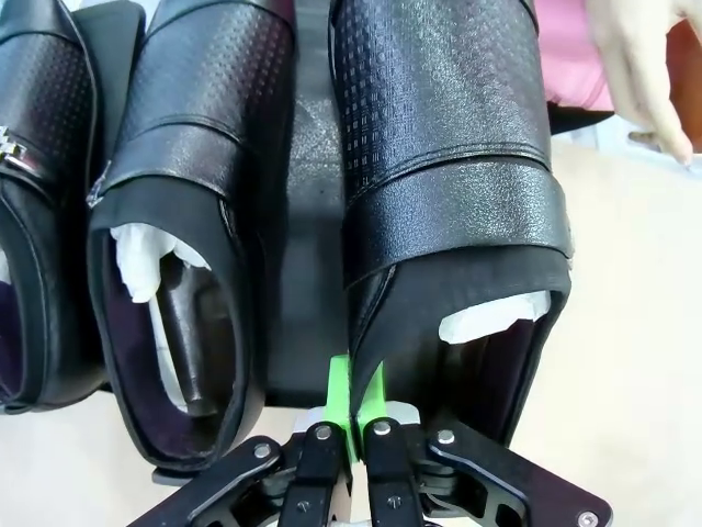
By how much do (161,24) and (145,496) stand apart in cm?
36.0

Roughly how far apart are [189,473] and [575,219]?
34.4cm

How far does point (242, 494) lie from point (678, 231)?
45.7cm

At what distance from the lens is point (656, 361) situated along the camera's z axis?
31.5cm

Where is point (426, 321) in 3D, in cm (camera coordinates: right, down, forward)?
(1.8, 1.3, 9.7)

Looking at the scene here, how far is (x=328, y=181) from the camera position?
209 millimetres

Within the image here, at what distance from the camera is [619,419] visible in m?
0.31

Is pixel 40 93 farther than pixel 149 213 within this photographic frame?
Yes

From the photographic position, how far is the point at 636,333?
1.031 ft

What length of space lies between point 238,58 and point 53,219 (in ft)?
0.37

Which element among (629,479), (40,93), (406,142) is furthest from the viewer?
(629,479)

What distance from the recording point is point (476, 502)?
0.286 ft

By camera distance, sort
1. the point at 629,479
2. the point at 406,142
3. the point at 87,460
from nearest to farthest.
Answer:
the point at 406,142 < the point at 87,460 < the point at 629,479

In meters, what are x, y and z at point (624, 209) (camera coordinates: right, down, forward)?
(0.264, -0.060, 0.319)

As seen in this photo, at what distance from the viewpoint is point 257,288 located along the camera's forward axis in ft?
0.51

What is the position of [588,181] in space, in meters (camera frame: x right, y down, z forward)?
(0.219, -0.082, 0.317)

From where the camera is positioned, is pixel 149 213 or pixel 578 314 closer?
pixel 149 213

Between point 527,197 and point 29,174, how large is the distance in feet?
0.64

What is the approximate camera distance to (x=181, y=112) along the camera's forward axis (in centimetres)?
13.2

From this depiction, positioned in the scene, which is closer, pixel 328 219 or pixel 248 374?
pixel 248 374

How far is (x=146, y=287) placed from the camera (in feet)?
0.51

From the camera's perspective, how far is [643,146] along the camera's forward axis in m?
0.33

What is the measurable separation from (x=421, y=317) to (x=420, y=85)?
64 mm
